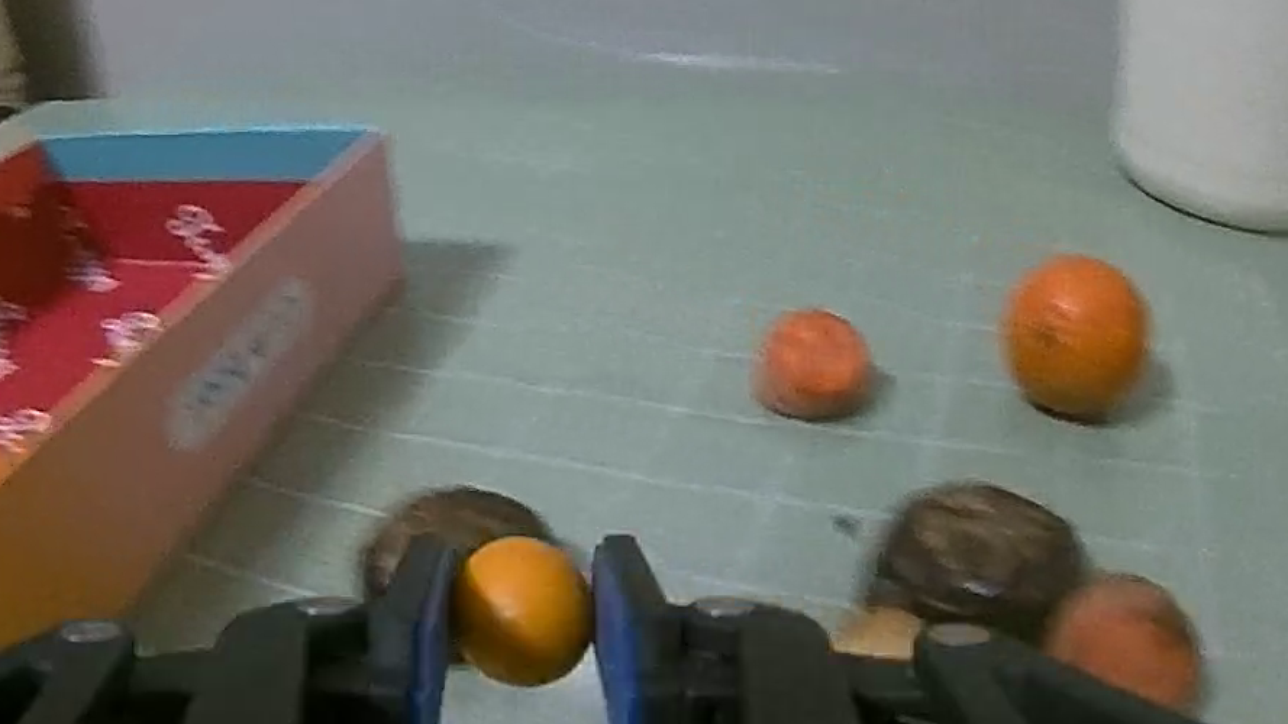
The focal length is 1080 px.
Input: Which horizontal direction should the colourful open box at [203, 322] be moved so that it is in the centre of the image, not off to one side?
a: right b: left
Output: a
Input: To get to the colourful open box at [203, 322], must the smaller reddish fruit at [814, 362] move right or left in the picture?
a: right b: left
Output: b
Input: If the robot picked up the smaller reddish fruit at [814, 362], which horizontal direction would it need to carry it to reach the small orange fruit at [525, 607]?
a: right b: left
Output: b
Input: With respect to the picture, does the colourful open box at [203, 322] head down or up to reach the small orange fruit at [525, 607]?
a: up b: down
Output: b
